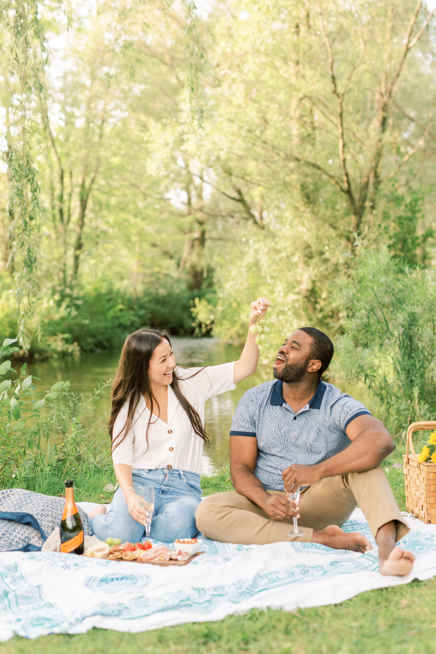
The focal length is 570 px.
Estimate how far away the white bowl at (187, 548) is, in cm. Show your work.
Opposite edges: (173, 545), (201, 543)
Actual size: about 14.2 cm
Apparent size = sqrt((201 - 173)^2 + (545 - 543)^2) = 28 px
Distance from the camera = focal length * actual size / apparent size = 570 * 14.2 / 28 = 289.1 cm
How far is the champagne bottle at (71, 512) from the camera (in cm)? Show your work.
Opposite edges: (71, 480), (71, 551)
Actual size: about 36.0 cm
Apparent size = 551 - 480 = 71 px
Distance from the camera = focal length * actual size / apparent size = 570 * 36.0 / 71 = 289.0 cm
